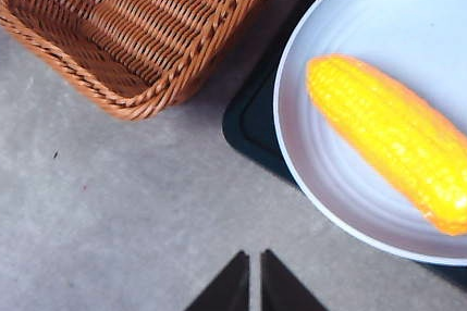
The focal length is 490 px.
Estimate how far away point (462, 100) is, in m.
0.29
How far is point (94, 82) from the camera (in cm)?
30.9
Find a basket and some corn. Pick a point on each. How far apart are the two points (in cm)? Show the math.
Basket: at (131, 13), depth ≈ 39.3 cm
Corn: at (404, 138), depth ≈ 24.9 cm
Offset across the image ≈ 20.2 cm
Depth offset = 39.3 − 24.9 = 14.4 cm
Straight-line distance = √(offset across the image² + depth offset²) = √(20.2² + 14.4²) = 24.8 cm
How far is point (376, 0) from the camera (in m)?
0.32
